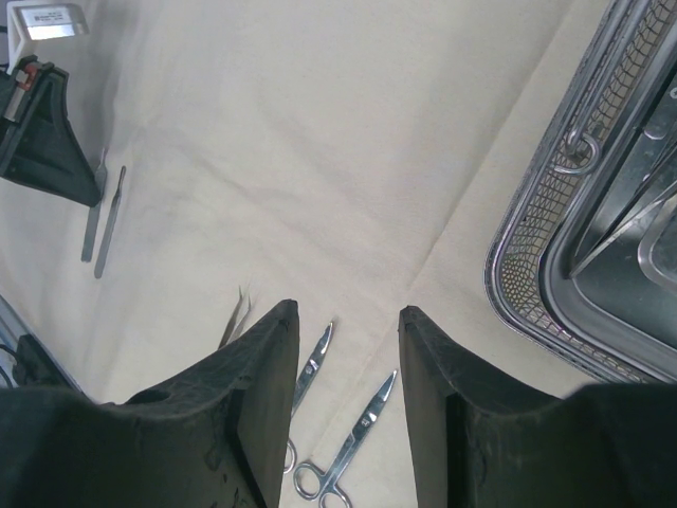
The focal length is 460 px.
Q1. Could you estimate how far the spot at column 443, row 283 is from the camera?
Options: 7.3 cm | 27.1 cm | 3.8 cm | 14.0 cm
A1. 27.1 cm

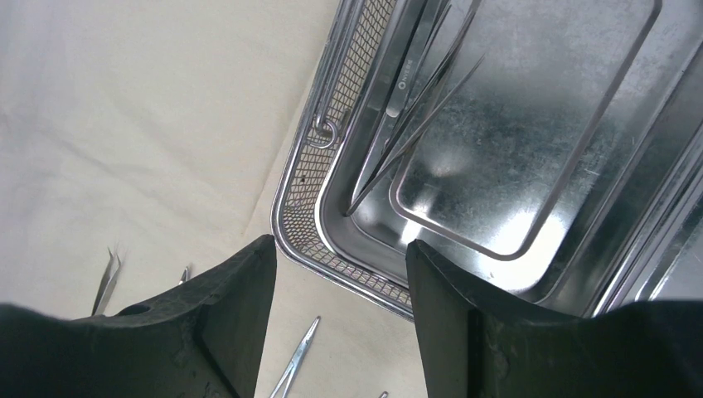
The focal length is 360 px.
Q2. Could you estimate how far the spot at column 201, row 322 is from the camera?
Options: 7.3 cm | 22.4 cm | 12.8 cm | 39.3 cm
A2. 7.3 cm

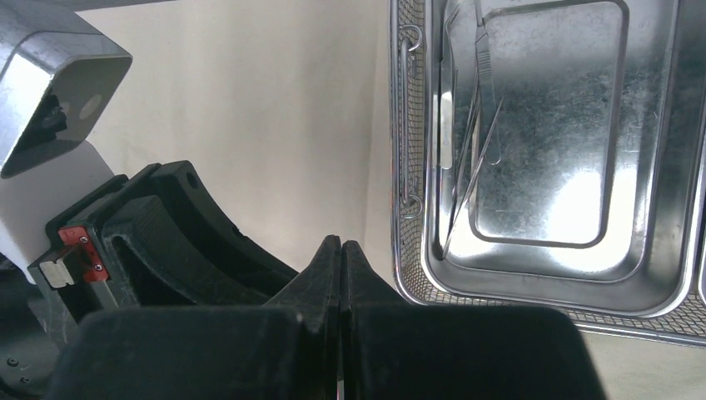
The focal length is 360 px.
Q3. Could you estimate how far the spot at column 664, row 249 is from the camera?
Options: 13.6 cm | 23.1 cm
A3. 23.1 cm

